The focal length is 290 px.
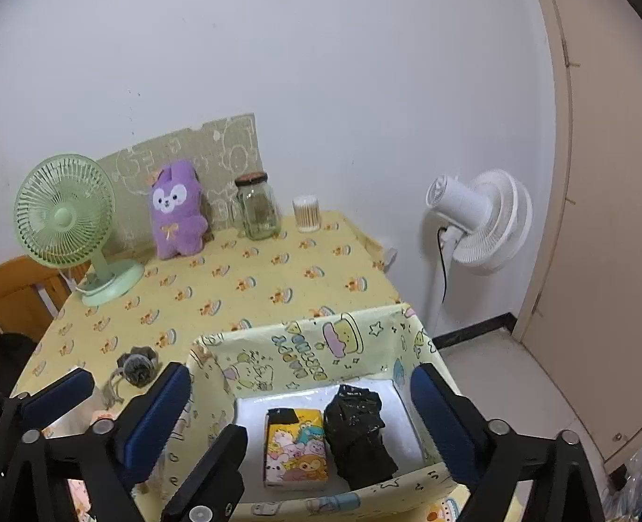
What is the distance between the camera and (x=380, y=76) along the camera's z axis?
0.61 m

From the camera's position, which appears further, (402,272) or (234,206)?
(402,272)

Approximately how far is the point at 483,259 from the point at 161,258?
76.3 cm

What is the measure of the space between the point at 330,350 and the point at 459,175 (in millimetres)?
763

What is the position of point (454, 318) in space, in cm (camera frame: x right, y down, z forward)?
(55.4, 22.6, 109.0)

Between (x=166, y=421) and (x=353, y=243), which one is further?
(x=353, y=243)

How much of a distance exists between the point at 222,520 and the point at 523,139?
3.738 ft

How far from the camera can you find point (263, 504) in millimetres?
110

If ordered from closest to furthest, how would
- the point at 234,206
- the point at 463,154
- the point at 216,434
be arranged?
1. the point at 216,434
2. the point at 234,206
3. the point at 463,154

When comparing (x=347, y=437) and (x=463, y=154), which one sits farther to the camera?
(x=463, y=154)

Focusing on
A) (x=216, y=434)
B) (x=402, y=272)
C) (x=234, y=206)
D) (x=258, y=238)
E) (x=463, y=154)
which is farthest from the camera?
(x=402, y=272)

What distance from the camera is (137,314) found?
432 mm

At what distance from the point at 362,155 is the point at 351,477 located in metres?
0.69

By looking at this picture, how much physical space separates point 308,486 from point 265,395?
4.24 inches

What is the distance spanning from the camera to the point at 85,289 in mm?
478

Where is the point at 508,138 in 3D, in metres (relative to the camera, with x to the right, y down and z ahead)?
(0.625, -0.419, 0.752)

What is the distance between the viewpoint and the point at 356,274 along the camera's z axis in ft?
1.54

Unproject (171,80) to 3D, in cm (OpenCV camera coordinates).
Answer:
(-33.5, -43.4, 51.3)

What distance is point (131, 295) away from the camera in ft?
1.60

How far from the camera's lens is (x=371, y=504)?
11.2 centimetres

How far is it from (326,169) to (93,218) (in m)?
0.54

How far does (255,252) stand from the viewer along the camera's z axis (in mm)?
577

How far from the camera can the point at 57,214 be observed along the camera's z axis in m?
0.33
